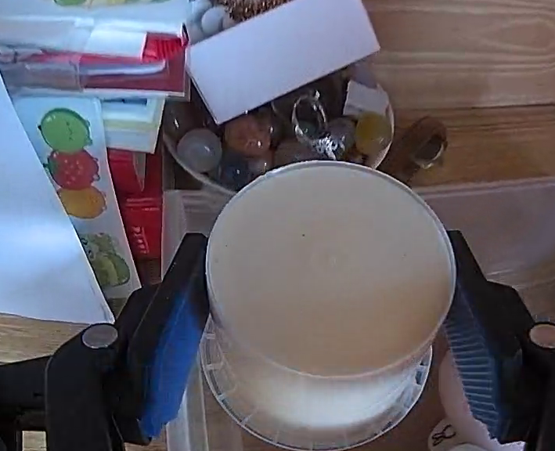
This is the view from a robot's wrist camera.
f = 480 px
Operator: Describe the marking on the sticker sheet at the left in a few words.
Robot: colourful cartoon fruit-like characters
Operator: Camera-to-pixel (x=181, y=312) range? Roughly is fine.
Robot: Approx. 9 cm.
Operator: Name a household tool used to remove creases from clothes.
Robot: an iron
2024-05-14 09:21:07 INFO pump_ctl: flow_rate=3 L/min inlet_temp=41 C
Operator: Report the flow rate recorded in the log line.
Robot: 3 L/min
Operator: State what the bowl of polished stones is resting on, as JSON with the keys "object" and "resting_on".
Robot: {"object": "bowl of polished stones", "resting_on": "wooden table"}
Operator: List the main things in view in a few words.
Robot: round tub, bowl of stones, sticker sheet, papers, white box, clear bin
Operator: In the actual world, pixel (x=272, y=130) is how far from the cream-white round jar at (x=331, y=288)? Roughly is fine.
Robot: Approx. 11 cm.
